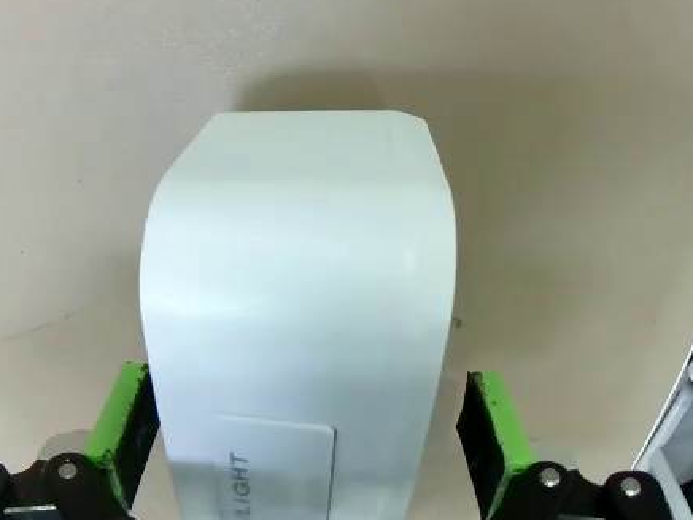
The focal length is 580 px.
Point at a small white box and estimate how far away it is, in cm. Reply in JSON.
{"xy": [299, 290], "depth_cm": 8.8}
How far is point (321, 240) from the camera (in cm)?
8.8
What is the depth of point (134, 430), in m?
0.125
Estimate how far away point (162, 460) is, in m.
0.205
